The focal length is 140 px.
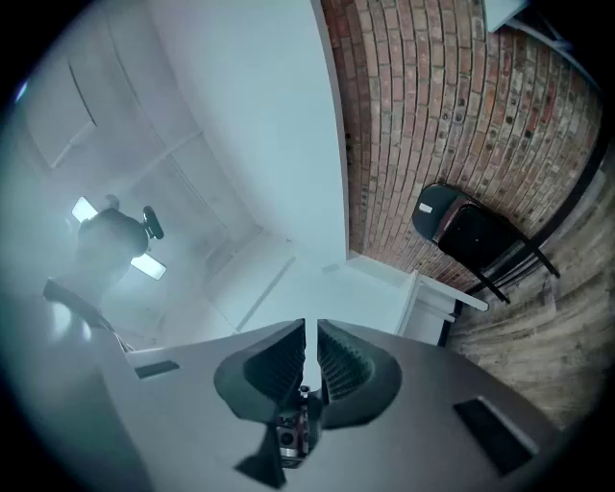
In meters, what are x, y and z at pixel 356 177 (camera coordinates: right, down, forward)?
(0.311, -0.496, 0.916)

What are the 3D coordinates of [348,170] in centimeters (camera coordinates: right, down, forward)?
(25.7, -54.1, 90.8)

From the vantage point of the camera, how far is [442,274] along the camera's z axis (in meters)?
1.038

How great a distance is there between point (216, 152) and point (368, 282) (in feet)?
7.384

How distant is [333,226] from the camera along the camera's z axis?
1269mm

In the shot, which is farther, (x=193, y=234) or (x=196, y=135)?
(x=193, y=234)

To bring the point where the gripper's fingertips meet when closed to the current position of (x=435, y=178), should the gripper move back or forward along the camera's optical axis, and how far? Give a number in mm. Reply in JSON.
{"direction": "forward", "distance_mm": 488}

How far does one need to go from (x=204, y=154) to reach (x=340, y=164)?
63.46 inches

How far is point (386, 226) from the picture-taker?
1083mm

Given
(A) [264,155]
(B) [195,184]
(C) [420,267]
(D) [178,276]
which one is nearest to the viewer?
(A) [264,155]

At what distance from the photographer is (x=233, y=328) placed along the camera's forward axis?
4.965 feet

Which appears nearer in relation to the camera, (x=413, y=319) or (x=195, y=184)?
(x=413, y=319)

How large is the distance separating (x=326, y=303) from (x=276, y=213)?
46.46 inches

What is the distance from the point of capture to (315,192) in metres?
1.061

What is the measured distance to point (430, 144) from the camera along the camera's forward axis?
49.4cm

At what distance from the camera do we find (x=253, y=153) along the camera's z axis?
106.2cm

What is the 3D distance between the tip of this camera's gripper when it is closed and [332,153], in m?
0.871

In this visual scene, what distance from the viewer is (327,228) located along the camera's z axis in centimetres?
134.8

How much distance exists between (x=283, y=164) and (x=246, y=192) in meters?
0.941

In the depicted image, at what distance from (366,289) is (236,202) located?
2.053 m

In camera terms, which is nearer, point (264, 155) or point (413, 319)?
point (264, 155)

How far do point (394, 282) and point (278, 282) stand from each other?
52.51 inches

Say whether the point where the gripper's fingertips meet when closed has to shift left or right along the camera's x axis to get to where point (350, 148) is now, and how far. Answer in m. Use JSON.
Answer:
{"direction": "right", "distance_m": 0.249}

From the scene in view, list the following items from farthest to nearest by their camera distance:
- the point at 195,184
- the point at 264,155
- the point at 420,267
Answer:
the point at 195,184 → the point at 420,267 → the point at 264,155

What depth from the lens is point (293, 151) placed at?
85.5 centimetres

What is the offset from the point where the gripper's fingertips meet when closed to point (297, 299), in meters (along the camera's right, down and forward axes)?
(-0.145, 0.513, 1.484)

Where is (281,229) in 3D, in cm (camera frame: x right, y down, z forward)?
(-41.2, -28.0, 197.7)
